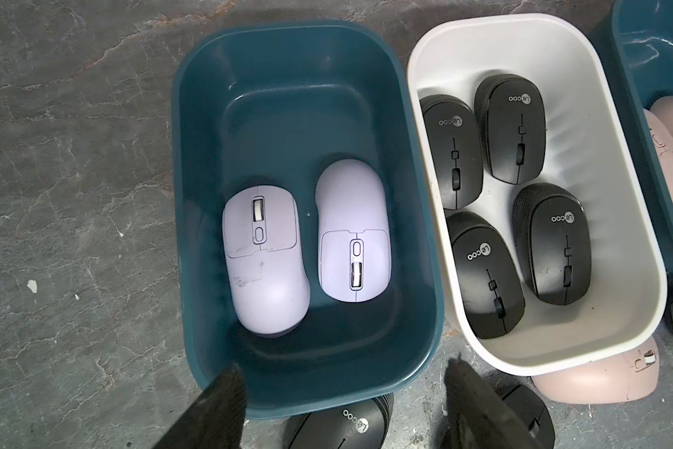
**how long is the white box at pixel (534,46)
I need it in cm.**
approximately 25.1 cm

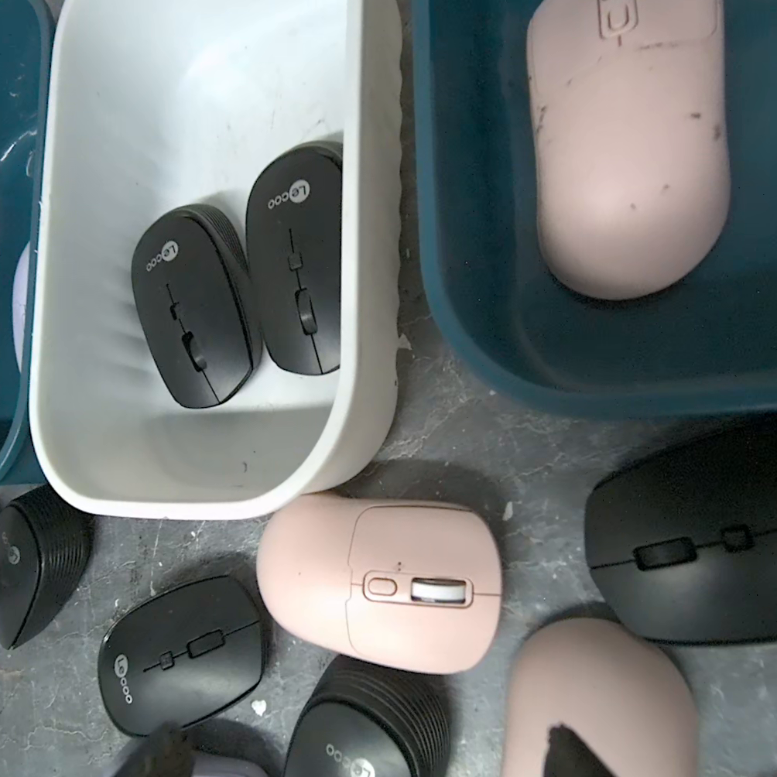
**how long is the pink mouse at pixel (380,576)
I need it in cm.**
approximately 9.9 cm

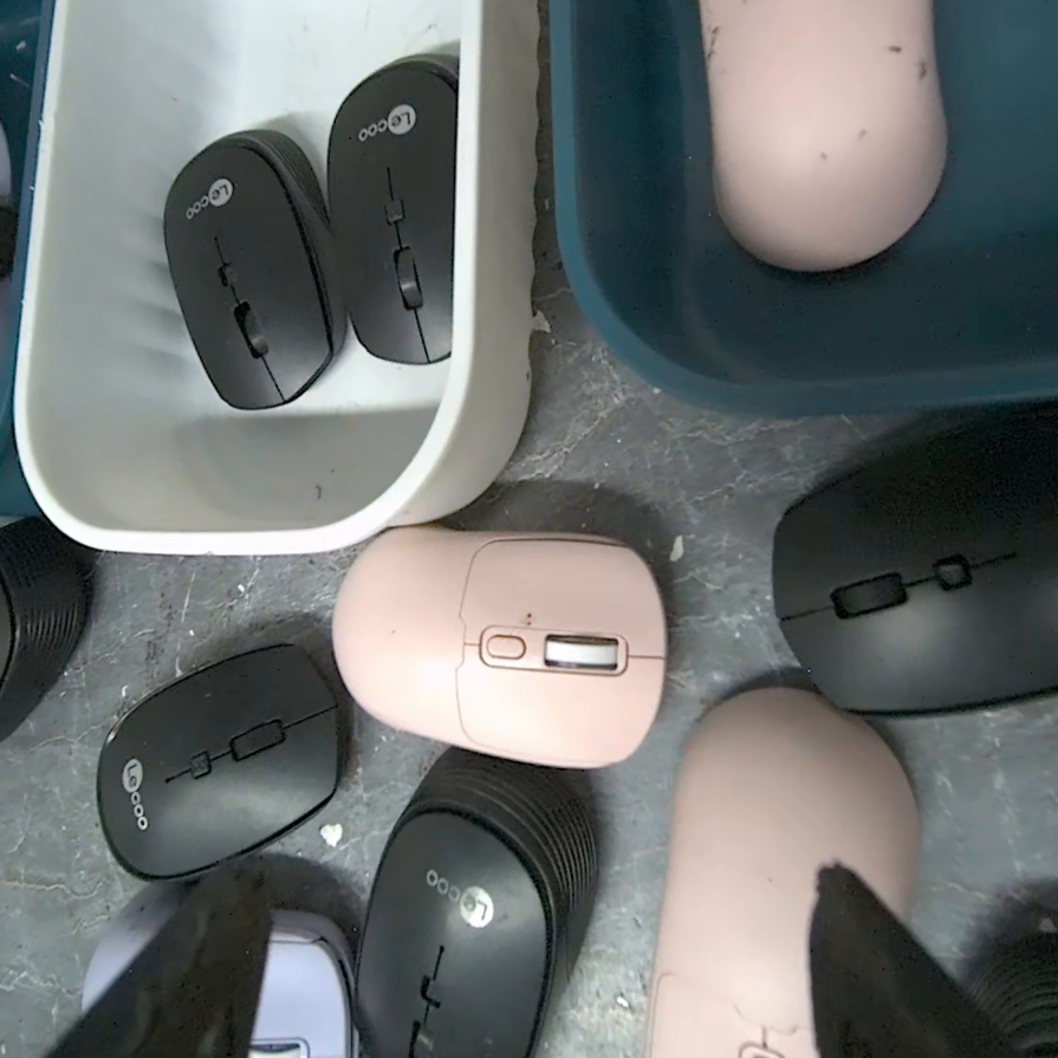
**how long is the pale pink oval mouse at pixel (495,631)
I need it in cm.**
approximately 9.9 cm

